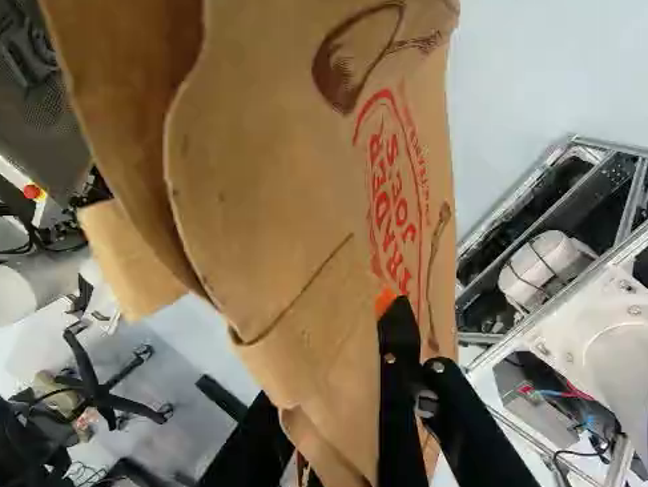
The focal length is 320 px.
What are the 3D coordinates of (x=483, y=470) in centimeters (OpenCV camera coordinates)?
(4.6, 6.5, 8.8)

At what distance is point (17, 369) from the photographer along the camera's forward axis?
2032mm

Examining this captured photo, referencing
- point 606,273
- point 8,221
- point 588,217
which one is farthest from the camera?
point 8,221

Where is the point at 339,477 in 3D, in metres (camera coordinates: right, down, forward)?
(0.005, 0.065, 0.091)

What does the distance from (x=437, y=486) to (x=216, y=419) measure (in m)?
1.139

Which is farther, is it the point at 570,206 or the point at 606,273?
the point at 570,206

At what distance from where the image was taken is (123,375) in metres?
1.626

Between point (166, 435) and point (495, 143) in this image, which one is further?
point (166, 435)

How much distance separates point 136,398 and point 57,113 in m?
1.761

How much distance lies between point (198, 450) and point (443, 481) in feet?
4.315

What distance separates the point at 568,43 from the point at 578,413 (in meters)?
0.916

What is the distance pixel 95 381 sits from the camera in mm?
1656

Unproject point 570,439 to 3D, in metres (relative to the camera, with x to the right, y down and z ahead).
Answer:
(0.496, 0.398, 0.588)

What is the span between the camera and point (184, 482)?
6.802ft

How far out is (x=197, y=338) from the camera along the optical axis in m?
1.537

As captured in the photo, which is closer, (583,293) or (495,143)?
(583,293)

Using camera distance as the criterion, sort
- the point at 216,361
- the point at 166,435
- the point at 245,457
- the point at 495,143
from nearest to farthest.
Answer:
the point at 245,457 < the point at 495,143 < the point at 216,361 < the point at 166,435

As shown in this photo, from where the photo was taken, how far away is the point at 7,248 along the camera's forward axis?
2.349 ft

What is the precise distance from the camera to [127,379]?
5.889 feet

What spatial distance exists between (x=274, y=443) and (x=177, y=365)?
175.3 cm

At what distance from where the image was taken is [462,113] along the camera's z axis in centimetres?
89.1

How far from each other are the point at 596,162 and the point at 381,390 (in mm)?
806

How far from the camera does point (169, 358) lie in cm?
163.8
